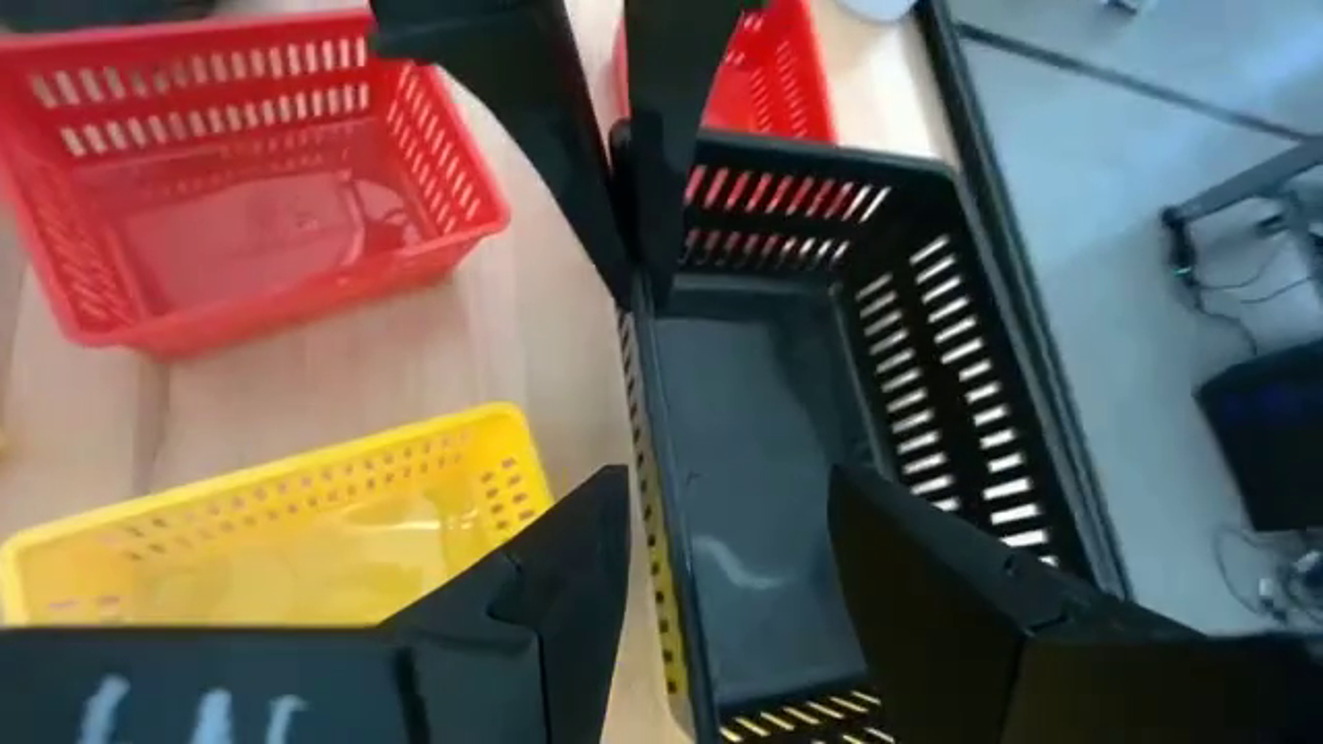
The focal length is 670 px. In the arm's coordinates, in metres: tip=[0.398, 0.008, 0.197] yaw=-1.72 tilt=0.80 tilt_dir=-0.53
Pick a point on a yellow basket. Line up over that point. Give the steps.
Yellow basket: at (315, 538)
Going straight down, the gripper lands at: (515, 580)
Gap right in the image ≈ -0.079 m
Gap up in the image ≈ 0.012 m
Image right, in the arm's axes = (cos(yaw), sin(yaw)) = (cos(-1.72), sin(-1.72)) = (-0.149, -0.989)
Image up, in the arm's axes = (-sin(yaw), cos(yaw)) = (0.989, -0.149)
Move = gap right · image right + gap up · image up = -0.079 · (-0.149, -0.989) + 0.012 · (0.989, -0.149) = (0.024, 0.076) m
Target = tip + move = (0.398, 0.008) + (0.024, 0.076) = (0.422, 0.084) m
Distance to move = √(0.024² + 0.076²) = 0.080 m
Lined up before the move (within 0.02 m)? 0.080 ≥ 0.02, so no
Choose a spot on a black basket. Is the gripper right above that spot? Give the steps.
Black basket: at (875, 375)
Going straight down, the gripper lands at: (515, 580)
Gap right in the image ≈ 0.105 m
Gap up in the image ≈ 0.066 m
Image right, in the arm's axes = (cos(yaw), sin(yaw)) = (cos(-1.72), sin(-1.72)) = (-0.149, -0.989)
Image up, in the arm's axes = (-sin(yaw), cos(yaw)) = (0.989, -0.149)
Move = gap right · image right + gap up · image up = 0.105 · (-0.149, -0.989) + 0.066 · (0.989, -0.149) = (0.050, -0.114) m
Target = tip + move = (0.398, 0.008) + (0.050, -0.114) = (0.448, -0.106) m
Distance to move = √(0.050² + (-0.114)²) = 0.124 m
Lined up (within 0.02 m)? 0.124 ≥ 0.02, so no
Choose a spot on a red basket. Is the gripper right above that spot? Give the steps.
Red basket: at (251, 184)
Going straight down, the gripper lands at: (515, 580)
Gap right in the image ≈ -0.129 m
Gap up in the image ≈ 0.160 m
Image right, in the arm's axes = (cos(yaw), sin(yaw)) = (cos(-1.72), sin(-1.72)) = (-0.149, -0.989)
Image up, in the arm's axes = (-sin(yaw), cos(yaw)) = (0.989, -0.149)
Move = gap right · image right + gap up · image up = -0.129 · (-0.149, -0.989) + 0.160 · (0.989, -0.149) = (0.177, 0.104) m
Target = tip + move = (0.398, 0.008) + (0.177, 0.104) = (0.575, 0.112) m
Distance to move = √(0.177² + 0.104²) = 0.205 m
Lined up (within 0.02 m)? 0.205 ≥ 0.02, so no
